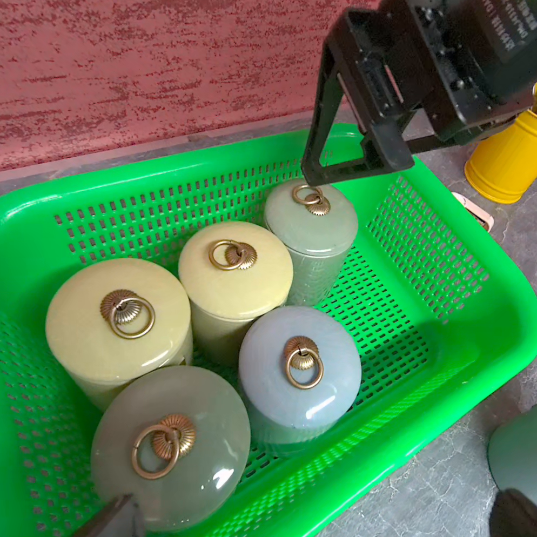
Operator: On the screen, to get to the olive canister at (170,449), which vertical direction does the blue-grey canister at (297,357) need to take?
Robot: down
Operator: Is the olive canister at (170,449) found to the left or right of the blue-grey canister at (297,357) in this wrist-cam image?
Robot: left
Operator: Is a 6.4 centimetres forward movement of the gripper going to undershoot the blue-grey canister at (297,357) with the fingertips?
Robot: yes
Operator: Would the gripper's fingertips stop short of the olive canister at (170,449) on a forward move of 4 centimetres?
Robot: yes
